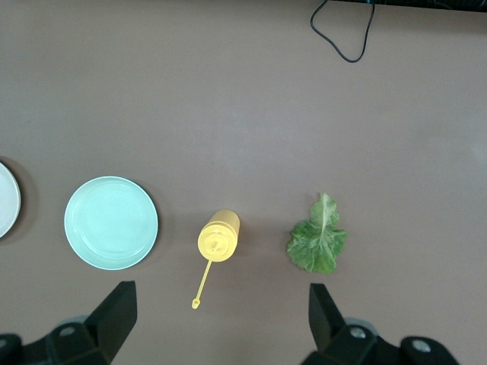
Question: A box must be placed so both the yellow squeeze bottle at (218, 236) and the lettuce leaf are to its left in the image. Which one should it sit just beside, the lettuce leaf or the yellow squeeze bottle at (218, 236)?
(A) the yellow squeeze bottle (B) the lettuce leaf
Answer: B

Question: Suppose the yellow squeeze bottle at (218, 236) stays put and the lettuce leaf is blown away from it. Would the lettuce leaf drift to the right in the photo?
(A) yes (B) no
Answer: A

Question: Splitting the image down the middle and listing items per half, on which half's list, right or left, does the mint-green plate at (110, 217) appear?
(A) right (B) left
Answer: B

